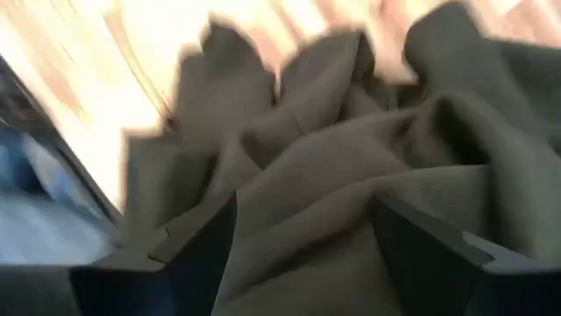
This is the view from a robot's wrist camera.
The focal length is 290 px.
Find the distance between the spot at pixel (245, 236) and the camera. Roughly is fine. -> about 5 in
So how far away from us is the spot at pixel (398, 131) in this picture? Roughly is fine. -> about 5 in
whats closer to the camera the spot at pixel (176, 18) or the spot at pixel (337, 108) -> the spot at pixel (337, 108)
Is the separation between the spot at pixel (348, 22) and the camera under 6 in? -> no
What's the z-distance of the spot at pixel (110, 49) from the camera? Roughly is fine. -> about 11 in
How far off is the spot at pixel (176, 18) from the spot at pixel (398, 131)? Roughly is fine. -> about 10 in
Looking at this photo, what's the depth of the spot at pixel (543, 175)? Roughly is fine. -> about 4 in
